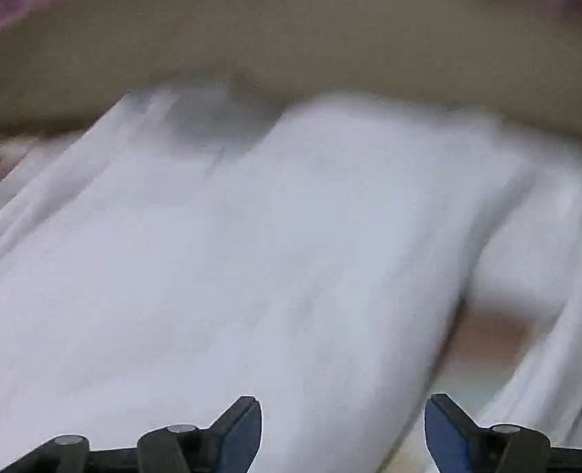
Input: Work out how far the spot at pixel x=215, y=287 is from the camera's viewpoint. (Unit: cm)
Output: 32.5
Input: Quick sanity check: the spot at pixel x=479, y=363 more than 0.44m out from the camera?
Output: no
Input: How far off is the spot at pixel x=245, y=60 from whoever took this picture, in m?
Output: 0.482
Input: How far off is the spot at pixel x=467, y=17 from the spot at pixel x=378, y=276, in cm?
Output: 22.8
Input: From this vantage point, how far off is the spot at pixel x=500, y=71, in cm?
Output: 38.6
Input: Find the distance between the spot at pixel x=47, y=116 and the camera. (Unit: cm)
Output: 65.3
